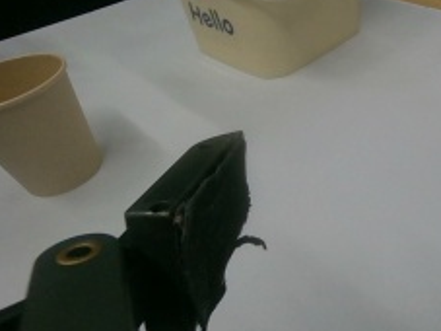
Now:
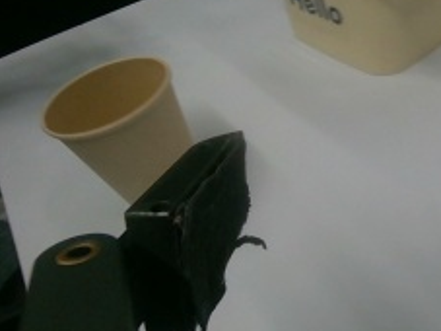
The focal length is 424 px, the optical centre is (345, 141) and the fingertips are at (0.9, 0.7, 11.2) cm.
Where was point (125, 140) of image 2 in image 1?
[17, 118]
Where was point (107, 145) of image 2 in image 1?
out of view
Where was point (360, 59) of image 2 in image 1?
[252, 65]
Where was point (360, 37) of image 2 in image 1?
[250, 46]
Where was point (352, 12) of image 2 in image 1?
[241, 23]
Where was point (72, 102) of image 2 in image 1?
out of view
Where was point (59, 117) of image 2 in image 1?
out of view
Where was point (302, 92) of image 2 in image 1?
[201, 95]
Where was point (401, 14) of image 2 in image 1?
[282, 24]
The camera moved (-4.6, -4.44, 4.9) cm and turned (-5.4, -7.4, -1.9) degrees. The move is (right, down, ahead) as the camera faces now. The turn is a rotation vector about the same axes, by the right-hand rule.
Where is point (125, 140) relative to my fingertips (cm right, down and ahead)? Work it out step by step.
In image 1: (17, 118)
Lens distortion: small
Corrected for the turn = (17, 118) rotated by (5.4, 7.4, 1.9) degrees = (96, 72)
Disparity in y = 72 − 140 = -68 px
Pixels from centre = 72 − 141 = -69 px
Depth = (focal length × move down − pixels from centre × move ahead) / disparity = (424 × (-4.44) − (-69) × 4.9) / (-68) = (-1882.56 − (-338.1)) / (-68) = -1544.46 / (-68) = 22.7 cm
Right of the camera = (x − centre x) × depth / focal length = (125 − 345) × 22.7 / 424 = -11.8 cm
Down from the camera = (y − centre y) × depth / focal length = (140 − 141) × 22.7 / 424 = -0.1 cm
From the fingertips = (right, down, depth) − fingertips = (-11.8, -0.1, 22.7) − (0.9, 0.7, 11.2) = (-12.7, -0.8, 11.5) cm
If I closed now, would that point be between the fingertips? no
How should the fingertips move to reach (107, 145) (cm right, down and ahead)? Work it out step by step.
In image 1: out of view, so can't triangulate
Depth by eye ≈ 22.5 cm
Right of the camera = (x − centre x) × depth / focal length = (107 − 345) × 22.5 / 424 = -12.6 cm
Down from the camera = (y − centre y) × depth / focal length = (145 − 141) × 22.5 / 424 = 0.2 cm
From the fingertips = (right, down, depth) − fingertips = (-12.6, 0.2, 22.5) − (0.9, 0.7, 11.2) = (-13.5, -0.5, 11.3) cm
If I closed now, would that point be between the fingertips? no
